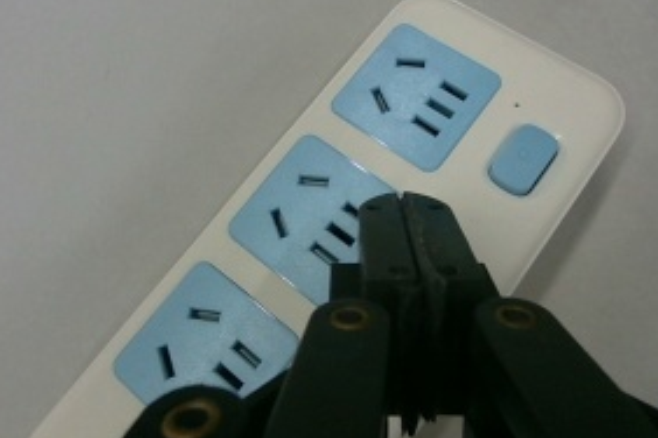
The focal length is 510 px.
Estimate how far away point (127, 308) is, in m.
0.15
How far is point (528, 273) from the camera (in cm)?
14.5
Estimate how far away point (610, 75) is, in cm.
16.3
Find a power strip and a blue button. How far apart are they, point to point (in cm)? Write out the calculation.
Power strip: pixel (456, 115), depth ≈ 13.2 cm
Blue button: pixel (528, 147), depth ≈ 12.6 cm
Difference across the image ≈ 1.9 cm
Depth difference = 13.2 - 12.6 = 0.6 cm
Distance = √(difference across the image² + depth difference²) = √(1.9² + 0.6²) = 2.0 cm
